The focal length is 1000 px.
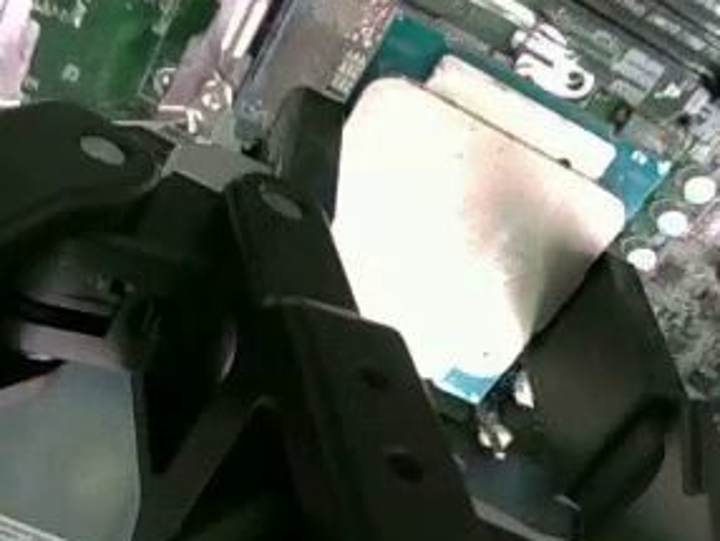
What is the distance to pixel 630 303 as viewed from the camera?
14.4 cm

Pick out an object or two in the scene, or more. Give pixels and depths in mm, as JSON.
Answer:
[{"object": "socket", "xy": [323, 31], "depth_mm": 260}, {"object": "cpu", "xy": [464, 222], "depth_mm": 151}]

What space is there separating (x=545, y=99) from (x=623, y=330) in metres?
0.035

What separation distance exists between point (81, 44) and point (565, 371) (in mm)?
180

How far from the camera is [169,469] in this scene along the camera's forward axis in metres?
0.106

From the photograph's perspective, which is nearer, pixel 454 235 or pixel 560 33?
pixel 454 235

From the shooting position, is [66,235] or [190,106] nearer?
[66,235]

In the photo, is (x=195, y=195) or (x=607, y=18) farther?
(x=607, y=18)

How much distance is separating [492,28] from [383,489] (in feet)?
0.664

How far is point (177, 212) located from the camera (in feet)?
0.375

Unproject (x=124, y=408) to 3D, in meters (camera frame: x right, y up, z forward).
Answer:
(-0.063, -0.037, 0.270)

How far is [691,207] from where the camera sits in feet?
0.925

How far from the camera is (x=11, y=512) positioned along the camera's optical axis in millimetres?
229

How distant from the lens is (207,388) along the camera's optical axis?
0.110 m

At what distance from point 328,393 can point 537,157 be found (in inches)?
2.88

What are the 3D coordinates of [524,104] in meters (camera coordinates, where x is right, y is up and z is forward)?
(0.024, 0.024, 0.144)

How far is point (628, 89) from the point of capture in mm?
266

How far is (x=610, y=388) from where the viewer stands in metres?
0.138
